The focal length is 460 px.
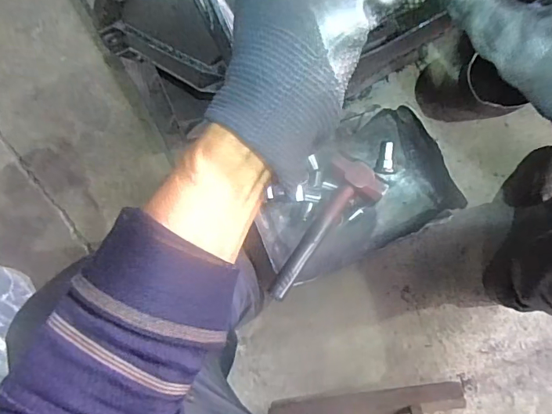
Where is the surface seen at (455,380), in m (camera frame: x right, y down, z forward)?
(0.293, 0.283, 0.735)

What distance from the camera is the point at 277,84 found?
8.54 inches

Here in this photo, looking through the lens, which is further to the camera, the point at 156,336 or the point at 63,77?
the point at 63,77

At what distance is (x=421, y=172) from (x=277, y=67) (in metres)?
0.550

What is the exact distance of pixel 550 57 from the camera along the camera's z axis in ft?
0.671

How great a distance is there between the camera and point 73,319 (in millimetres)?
237

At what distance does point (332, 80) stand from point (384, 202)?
0.529m

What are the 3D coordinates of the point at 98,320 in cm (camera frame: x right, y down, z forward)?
(-8.8, 5.6, 23.4)

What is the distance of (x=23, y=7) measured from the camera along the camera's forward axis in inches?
31.45

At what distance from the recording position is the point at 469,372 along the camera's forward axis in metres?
0.730

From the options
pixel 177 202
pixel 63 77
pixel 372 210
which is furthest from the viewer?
pixel 63 77

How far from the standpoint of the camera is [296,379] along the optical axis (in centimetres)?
77.3

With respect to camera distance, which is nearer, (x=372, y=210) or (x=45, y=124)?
(x=372, y=210)

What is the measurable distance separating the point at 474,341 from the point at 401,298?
0.442ft

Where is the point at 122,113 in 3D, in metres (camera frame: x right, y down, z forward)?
(-0.256, -0.157, 0.789)

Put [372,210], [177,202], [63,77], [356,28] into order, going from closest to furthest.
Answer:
[356,28] → [177,202] → [372,210] → [63,77]

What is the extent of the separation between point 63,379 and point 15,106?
0.737m

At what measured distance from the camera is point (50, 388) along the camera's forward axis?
22.6 centimetres

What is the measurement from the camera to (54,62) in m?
0.796

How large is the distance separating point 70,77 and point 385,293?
2.092ft

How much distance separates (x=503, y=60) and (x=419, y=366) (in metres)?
0.634

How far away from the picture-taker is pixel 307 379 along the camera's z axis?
771 millimetres

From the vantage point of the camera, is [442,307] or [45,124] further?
[45,124]
